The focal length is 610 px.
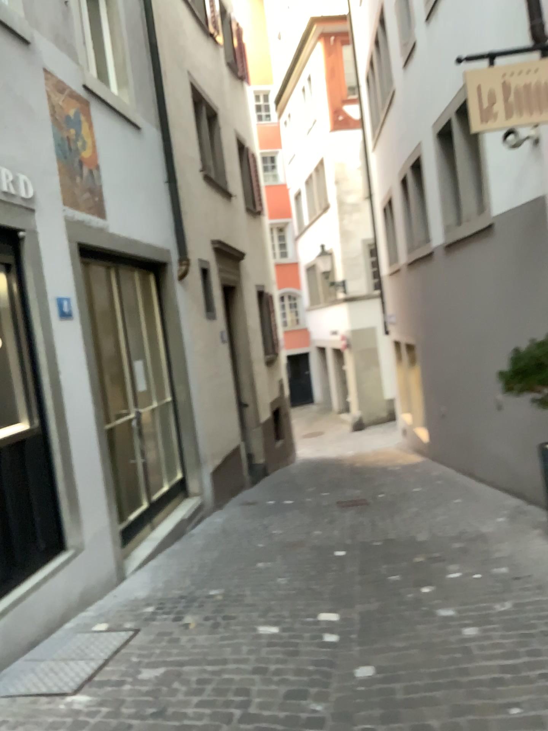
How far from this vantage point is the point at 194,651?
3.10m

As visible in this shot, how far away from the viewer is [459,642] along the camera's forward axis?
113 inches

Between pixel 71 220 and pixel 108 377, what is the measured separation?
121 centimetres

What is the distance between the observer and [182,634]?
3334 millimetres

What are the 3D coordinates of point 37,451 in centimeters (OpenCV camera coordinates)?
(-144, 57, 374)

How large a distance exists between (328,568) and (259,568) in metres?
0.50

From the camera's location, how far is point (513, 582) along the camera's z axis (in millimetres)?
3531

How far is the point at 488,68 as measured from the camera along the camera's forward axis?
3938 mm

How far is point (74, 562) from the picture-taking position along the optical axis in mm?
3867

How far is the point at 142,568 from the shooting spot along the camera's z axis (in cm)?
471

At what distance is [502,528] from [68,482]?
10.6 feet

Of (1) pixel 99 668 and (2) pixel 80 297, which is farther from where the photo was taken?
(2) pixel 80 297

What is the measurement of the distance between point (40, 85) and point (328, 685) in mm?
3899

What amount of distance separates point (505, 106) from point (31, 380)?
3.49 m

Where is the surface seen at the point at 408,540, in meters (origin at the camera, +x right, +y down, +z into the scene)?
(1.05, 1.41, 4.73)

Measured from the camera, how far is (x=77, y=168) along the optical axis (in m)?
4.55

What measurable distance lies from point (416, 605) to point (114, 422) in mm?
2546

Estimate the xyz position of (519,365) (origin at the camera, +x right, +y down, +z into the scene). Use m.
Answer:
(1.71, 0.06, 4.23)

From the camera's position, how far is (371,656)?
2.85 metres
